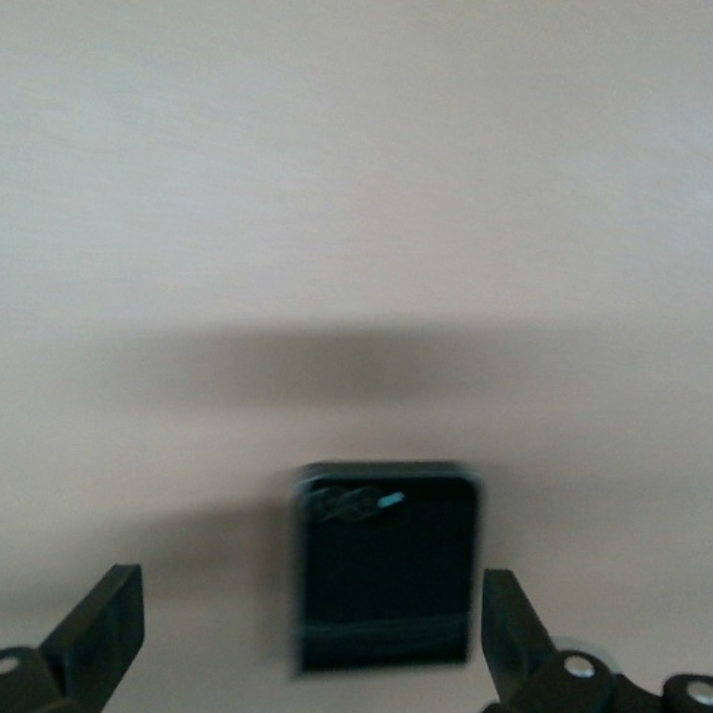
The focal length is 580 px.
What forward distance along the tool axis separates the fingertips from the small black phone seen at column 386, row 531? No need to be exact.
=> Something like 5 cm.
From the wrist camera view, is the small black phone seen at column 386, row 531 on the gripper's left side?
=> nope
